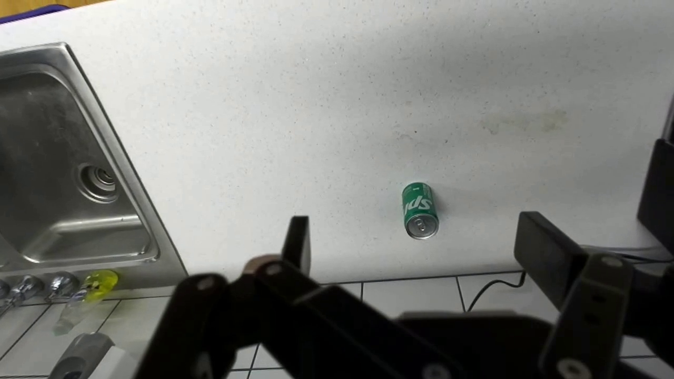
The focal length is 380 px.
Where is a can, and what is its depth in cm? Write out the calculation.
Position in the image: (419, 216)
Edge pixels: (404, 214), (434, 207)
Span in the image = √((434 − 404)² + (214 − 207)²) = 31 px
Real span ≈ 5.4 cm
Depth = focal length × real span ÷ span in the image = 380 × 5.4 ÷ 31 = 66.2 cm
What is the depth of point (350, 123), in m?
0.663
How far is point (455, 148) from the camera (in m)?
0.670
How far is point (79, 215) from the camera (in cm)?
98.0
